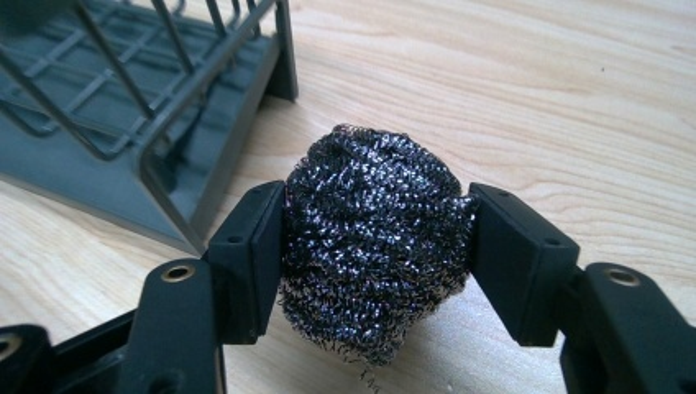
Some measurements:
The estimated width of the steel scouring ball is 45 millimetres.
The depth at the steel scouring ball is 80 millimetres.
